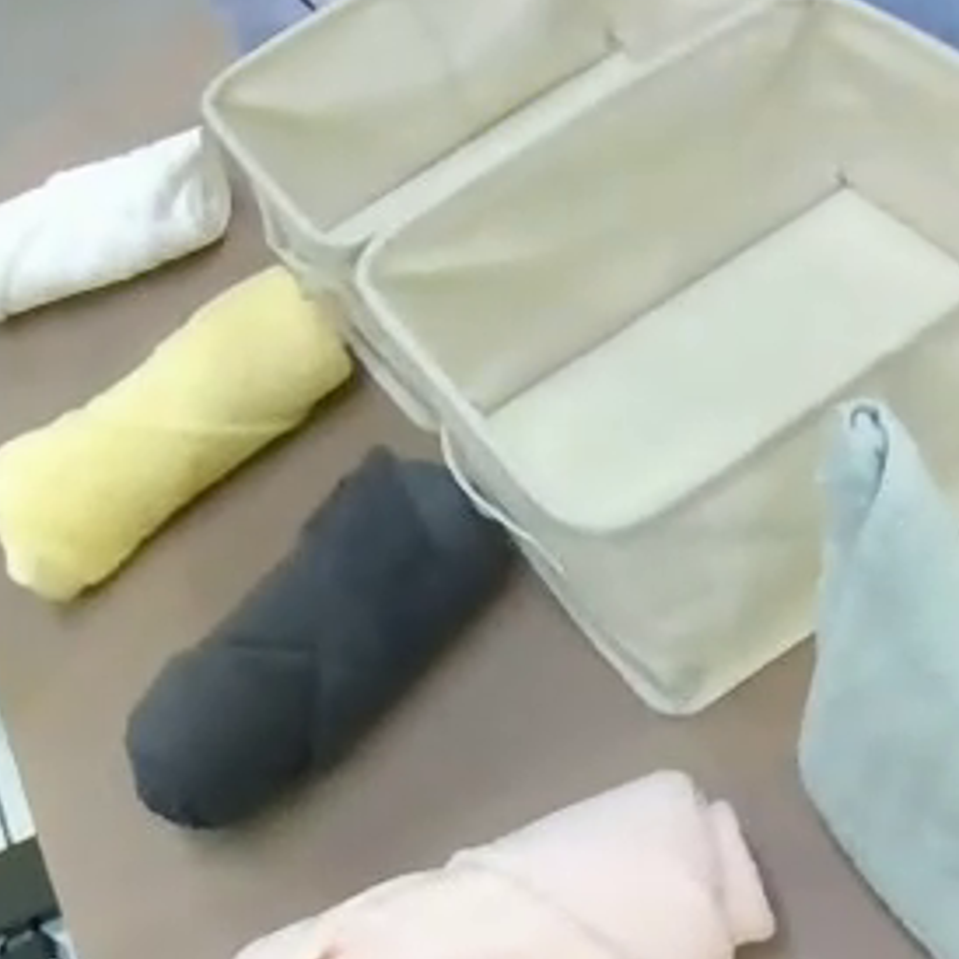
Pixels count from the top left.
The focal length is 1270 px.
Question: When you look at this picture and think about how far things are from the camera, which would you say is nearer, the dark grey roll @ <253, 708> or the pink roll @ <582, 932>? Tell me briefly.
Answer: The pink roll, I think.

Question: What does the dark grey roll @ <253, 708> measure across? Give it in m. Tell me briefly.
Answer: Probably around 0.083 m.

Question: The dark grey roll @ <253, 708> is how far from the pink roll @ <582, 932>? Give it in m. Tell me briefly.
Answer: 0.190 m

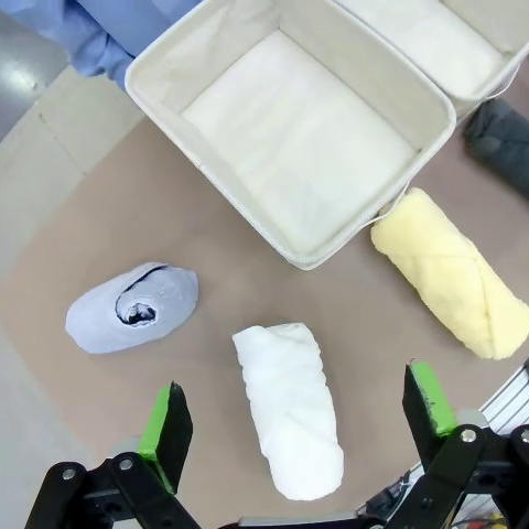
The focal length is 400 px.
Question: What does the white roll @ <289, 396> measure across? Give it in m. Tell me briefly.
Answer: Probably around 0.092 m.

